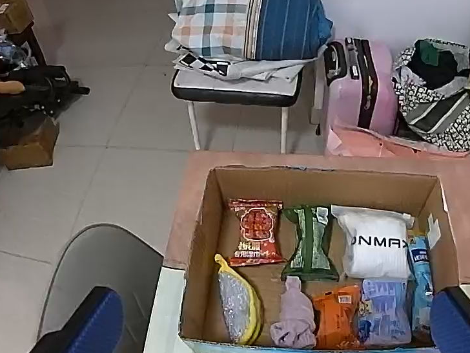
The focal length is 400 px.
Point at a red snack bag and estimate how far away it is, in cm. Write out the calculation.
Location: (255, 231)
Edges: (255, 200), (255, 266)
Size in the image = 266 - 200 = 66 px
True size ≈ 10.1 cm
Distance from the camera = focal length · true size / size in the image = 400 · 10.1 / 66 = 61.2 cm
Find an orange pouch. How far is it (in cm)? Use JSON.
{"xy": [337, 317], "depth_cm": 48.0}
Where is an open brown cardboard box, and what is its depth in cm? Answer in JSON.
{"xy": [317, 188], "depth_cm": 57.5}
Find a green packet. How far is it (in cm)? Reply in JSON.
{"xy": [308, 243], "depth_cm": 54.6}
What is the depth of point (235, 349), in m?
0.42
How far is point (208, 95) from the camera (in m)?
1.27
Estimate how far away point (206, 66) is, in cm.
126.4
